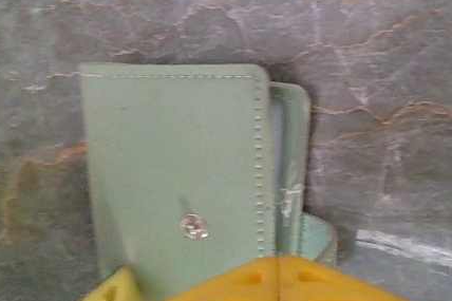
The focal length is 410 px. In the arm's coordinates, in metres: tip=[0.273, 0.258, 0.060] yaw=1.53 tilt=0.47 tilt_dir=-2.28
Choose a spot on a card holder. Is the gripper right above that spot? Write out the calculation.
Card holder: pixel (174, 166)
Where the gripper would land: (330, 206)
Error right in the picture ≈ -0.045 m
Error up in the picture ≈ 0.014 m
Picture right, in the arm's axes = (cos(yaw), sin(yaw)) = (cos(1.53), sin(1.53)) = (0.041, 0.999)
Picture up, in the arm's axes = (-sin(yaw), cos(yaw)) = (-0.999, 0.041)
Move = error right * picture right + error up * picture up = -0.045 * (0.041, 0.999) + 0.014 * (-0.999, 0.041) = (-0.016, -0.044) m
Target = tip + move = (0.273, 0.258) + (-0.016, -0.044) = (0.257, 0.214) m
Length of the move = sqrt((-0.016)^2 + (-0.044)^2) = 0.047 m
Lined up (within 0.02 m)? 0.047 >= 0.02, so no
